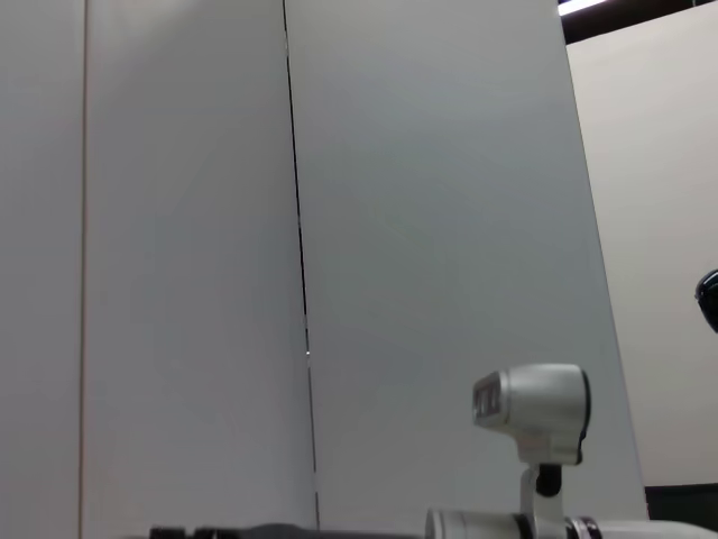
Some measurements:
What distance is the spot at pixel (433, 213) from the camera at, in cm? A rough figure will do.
90 centimeters
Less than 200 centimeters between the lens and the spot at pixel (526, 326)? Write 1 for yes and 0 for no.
1
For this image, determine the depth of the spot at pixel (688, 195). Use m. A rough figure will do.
2.72 meters
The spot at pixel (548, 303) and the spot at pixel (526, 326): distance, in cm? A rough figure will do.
4 centimeters
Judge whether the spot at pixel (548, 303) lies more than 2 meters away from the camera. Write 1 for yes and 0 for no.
0
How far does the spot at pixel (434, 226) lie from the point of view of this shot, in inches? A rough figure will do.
35 inches
